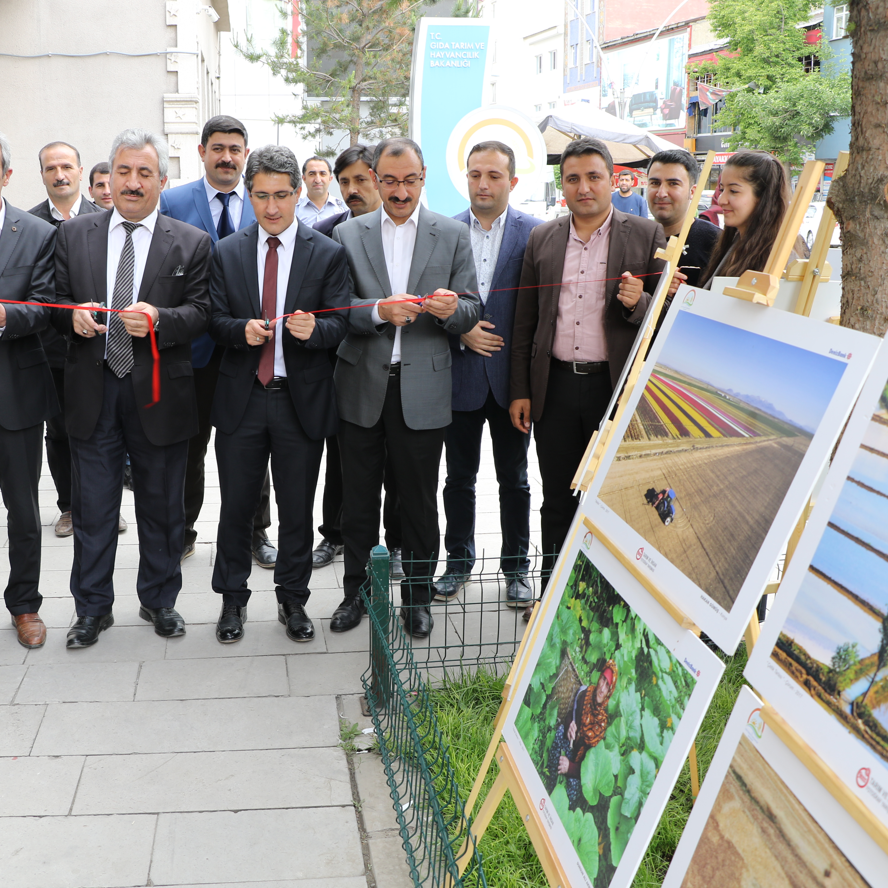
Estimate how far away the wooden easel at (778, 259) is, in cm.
188.4
